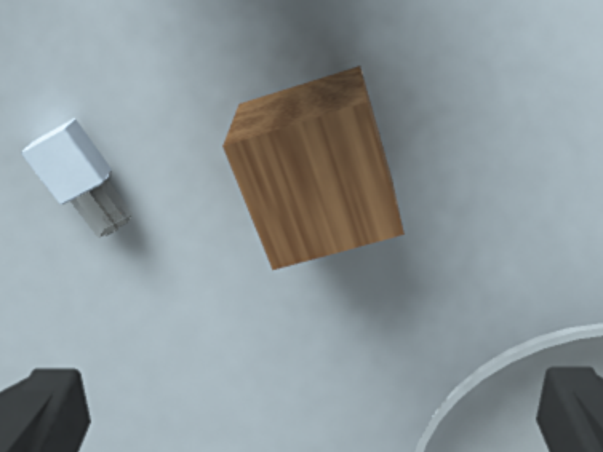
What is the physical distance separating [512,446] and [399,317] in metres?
0.076

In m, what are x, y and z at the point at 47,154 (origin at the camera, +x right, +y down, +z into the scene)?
(-0.075, -0.021, 0.209)

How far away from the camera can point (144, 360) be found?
0.256 metres

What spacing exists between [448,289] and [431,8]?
94 millimetres

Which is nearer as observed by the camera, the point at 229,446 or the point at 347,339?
the point at 347,339

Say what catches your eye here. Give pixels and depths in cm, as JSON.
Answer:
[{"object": "cube", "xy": [314, 170], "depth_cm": 18.0}, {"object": "plug", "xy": [79, 176], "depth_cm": 21.2}]

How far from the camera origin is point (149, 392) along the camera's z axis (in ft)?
0.862

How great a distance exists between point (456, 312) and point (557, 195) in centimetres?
5.3

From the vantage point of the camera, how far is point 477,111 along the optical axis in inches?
8.30

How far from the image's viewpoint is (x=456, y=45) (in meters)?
0.203

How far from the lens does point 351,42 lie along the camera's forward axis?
0.203 metres

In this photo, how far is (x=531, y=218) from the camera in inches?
8.88

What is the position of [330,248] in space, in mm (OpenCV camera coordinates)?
(8, 6, 190)

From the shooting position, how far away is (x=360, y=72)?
0.652 ft

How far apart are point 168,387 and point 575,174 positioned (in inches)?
6.47

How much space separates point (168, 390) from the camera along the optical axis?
0.262 meters
